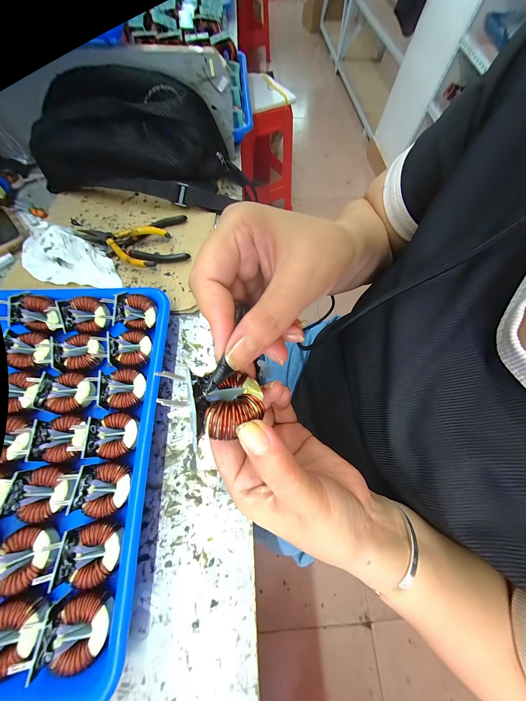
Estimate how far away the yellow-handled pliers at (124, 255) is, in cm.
31.5
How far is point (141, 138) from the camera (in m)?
0.287
